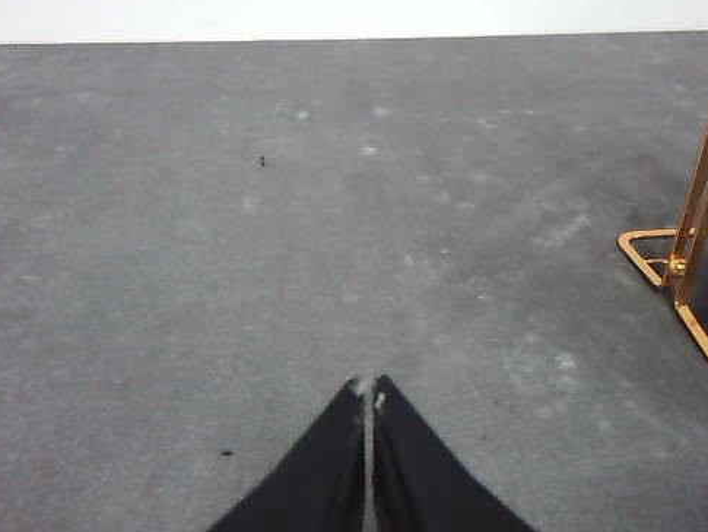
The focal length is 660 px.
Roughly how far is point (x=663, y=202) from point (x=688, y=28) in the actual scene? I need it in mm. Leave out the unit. 406
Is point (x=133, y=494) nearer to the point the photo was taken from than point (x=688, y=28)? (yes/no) Yes.
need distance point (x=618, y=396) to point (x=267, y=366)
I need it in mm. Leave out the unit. 153
